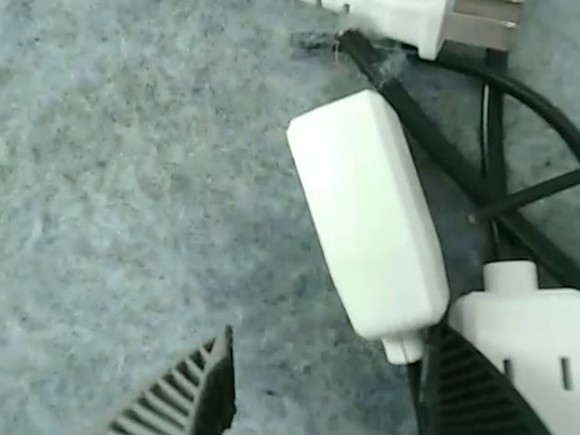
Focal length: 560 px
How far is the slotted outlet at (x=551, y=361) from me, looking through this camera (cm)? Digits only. 11.8
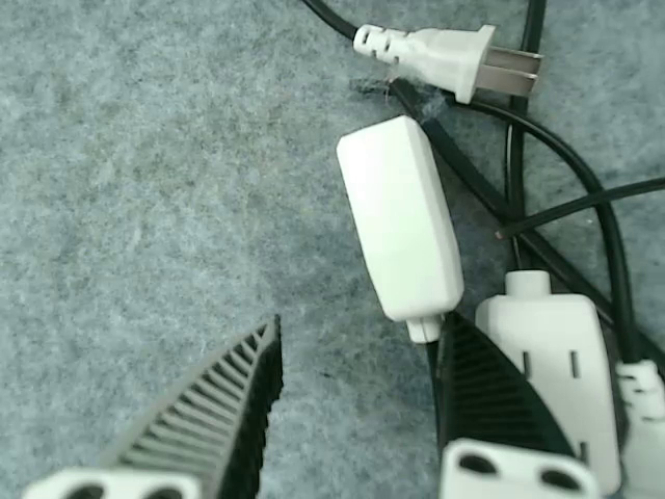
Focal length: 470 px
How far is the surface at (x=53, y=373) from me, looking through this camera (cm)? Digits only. 14.8
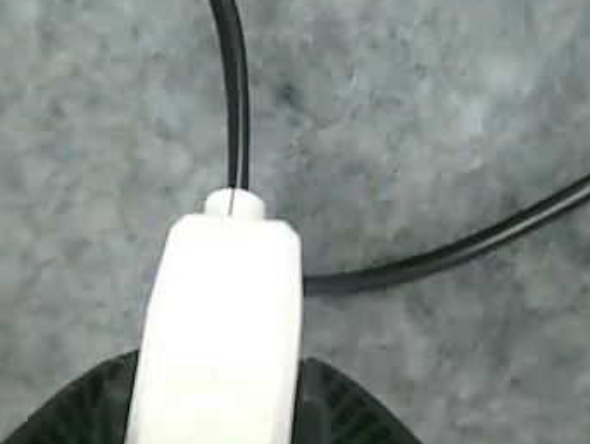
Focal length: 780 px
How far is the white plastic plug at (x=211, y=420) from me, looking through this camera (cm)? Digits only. 11.3
